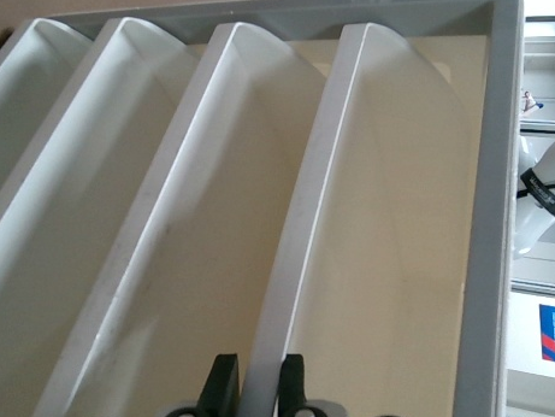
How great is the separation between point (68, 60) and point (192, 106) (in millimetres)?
127

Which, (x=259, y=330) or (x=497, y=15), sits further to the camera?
(x=497, y=15)

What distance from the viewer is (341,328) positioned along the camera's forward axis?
0.17 m

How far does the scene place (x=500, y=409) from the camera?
0.391ft

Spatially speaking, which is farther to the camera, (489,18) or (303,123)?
(303,123)

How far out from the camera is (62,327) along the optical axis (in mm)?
210

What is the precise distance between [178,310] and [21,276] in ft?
0.25

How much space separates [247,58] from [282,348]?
152mm

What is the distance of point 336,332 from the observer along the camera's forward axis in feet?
0.56

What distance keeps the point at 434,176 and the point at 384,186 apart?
0.071 ft

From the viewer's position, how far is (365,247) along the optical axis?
0.19 metres

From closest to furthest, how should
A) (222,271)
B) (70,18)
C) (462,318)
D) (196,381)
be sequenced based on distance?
1. (462,318)
2. (196,381)
3. (222,271)
4. (70,18)

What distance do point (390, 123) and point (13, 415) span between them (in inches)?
7.98

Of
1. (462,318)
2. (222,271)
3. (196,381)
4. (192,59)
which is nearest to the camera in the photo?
(462,318)

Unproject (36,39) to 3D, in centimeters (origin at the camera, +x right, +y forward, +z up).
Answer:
(-14.4, 28.0, 10.1)

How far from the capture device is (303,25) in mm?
229

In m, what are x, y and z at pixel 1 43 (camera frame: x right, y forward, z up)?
(-0.165, 0.280, 0.098)

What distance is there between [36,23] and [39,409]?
8.88 inches

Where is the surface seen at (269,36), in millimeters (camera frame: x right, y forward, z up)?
(-4, 232, 86)

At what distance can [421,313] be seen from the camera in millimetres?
202

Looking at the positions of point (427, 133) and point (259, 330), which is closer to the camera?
point (259, 330)

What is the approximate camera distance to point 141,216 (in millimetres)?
187

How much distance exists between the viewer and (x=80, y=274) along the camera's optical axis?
0.724 ft
